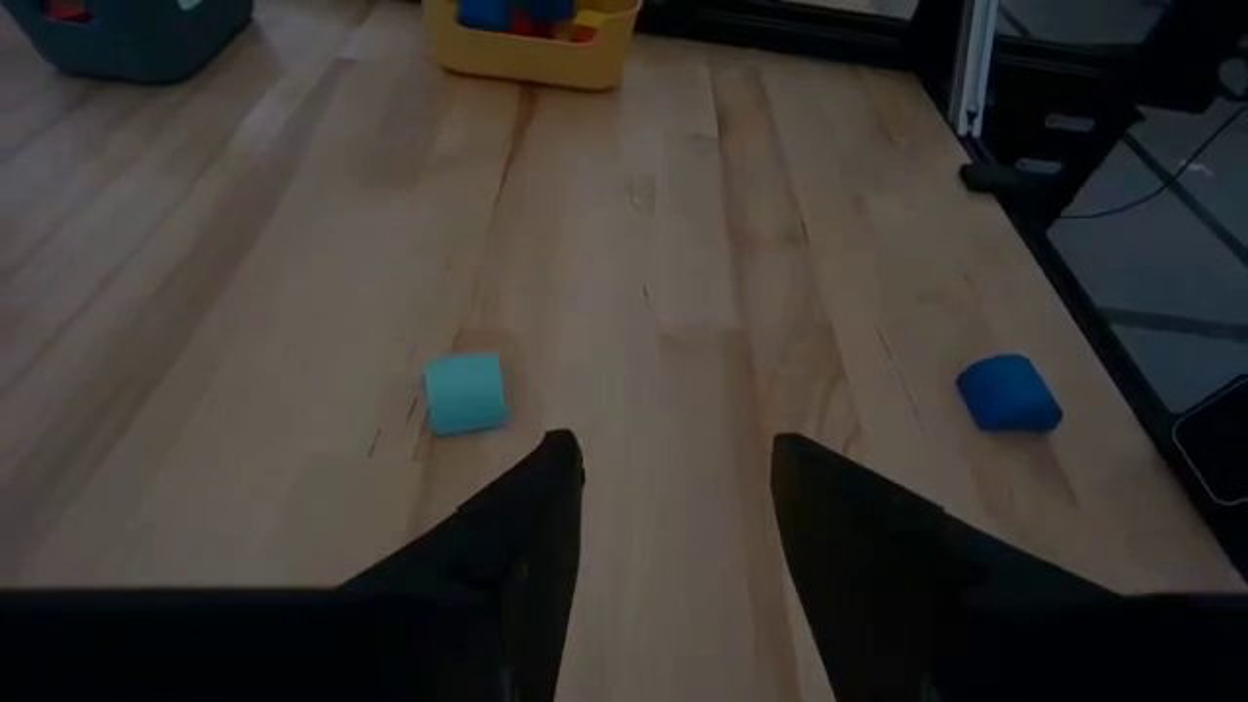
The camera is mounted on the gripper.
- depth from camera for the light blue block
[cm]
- 24.9 cm
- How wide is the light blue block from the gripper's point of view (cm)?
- 3.0 cm
